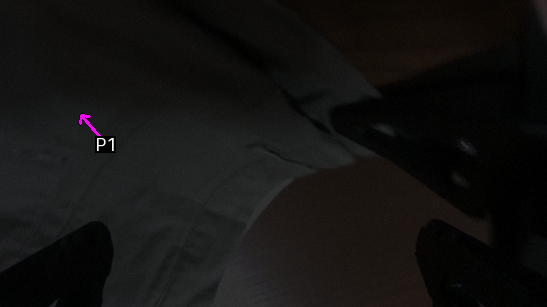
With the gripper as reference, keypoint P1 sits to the left.
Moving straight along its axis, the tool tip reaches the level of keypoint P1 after 12.4 cm.
